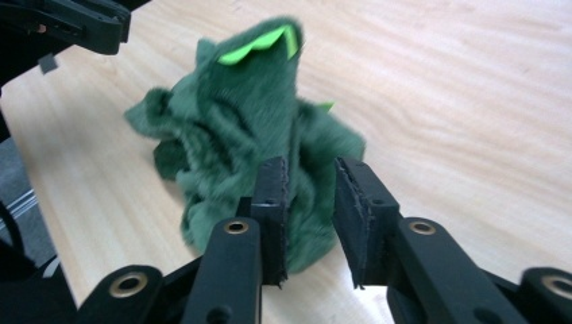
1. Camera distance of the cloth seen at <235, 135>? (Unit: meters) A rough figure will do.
0.15
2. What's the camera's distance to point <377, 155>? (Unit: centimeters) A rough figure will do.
21
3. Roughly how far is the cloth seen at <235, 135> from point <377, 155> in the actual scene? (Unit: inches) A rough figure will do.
4
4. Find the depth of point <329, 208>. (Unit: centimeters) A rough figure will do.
17
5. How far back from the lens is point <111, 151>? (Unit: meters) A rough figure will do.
0.27
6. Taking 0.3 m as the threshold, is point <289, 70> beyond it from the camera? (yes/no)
no
